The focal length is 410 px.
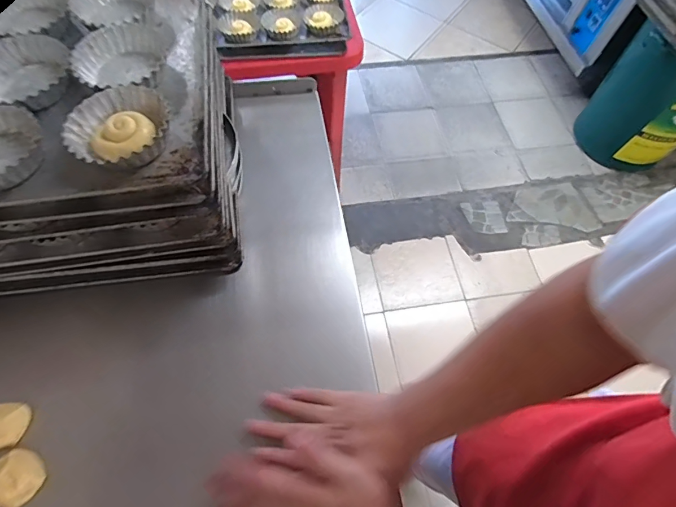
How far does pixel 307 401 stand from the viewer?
467 mm

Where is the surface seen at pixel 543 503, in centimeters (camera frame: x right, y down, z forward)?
(22.9, 27.9, 46.8)

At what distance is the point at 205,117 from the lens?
422mm

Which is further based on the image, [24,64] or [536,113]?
[536,113]

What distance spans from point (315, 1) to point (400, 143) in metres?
0.871

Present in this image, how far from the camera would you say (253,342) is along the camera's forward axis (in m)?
0.592

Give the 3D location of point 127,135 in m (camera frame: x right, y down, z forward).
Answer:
(-0.206, -0.116, 0.391)

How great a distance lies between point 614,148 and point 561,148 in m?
0.205

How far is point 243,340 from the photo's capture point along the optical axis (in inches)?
23.24

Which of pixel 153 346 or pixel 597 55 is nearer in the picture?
pixel 153 346

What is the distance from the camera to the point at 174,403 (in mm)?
560

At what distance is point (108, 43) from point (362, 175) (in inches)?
52.35

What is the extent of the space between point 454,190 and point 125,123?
1.544 meters

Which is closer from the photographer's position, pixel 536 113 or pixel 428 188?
pixel 428 188

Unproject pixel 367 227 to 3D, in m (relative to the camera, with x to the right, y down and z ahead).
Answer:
(0.111, -0.102, 1.598)

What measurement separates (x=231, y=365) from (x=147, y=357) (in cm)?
11.6

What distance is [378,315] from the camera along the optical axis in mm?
1418

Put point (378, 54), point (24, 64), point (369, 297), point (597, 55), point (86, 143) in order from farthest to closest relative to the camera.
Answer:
point (378, 54) → point (597, 55) → point (369, 297) → point (24, 64) → point (86, 143)

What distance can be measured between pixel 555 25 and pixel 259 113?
81.23 inches

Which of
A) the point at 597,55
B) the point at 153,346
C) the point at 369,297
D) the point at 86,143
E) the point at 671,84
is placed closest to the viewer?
the point at 86,143

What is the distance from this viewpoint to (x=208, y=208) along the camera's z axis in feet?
1.432

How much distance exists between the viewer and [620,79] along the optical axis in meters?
1.702

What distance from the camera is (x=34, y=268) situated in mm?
475
